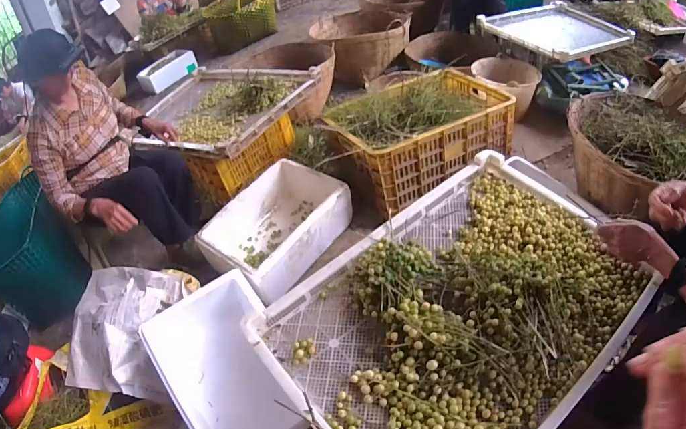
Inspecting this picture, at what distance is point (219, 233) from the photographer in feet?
4.404

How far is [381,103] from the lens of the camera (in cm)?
138.2

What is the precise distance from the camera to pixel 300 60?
216.2cm

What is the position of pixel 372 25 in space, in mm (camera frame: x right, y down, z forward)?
(177, -1252, 2486)

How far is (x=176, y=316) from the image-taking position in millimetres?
996

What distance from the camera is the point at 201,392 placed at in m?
0.979

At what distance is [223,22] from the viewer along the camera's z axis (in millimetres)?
3112

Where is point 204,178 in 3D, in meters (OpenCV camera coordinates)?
(-0.569, -0.160, 1.628)

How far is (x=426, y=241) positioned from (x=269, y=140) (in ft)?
3.036

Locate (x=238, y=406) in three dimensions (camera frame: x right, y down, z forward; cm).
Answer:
(-29.5, 51.3, 100.7)

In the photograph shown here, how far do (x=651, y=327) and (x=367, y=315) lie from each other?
0.605 m

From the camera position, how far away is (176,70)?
307.6cm

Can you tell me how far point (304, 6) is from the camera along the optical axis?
13.483 feet

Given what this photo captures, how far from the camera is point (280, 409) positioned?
1039 mm
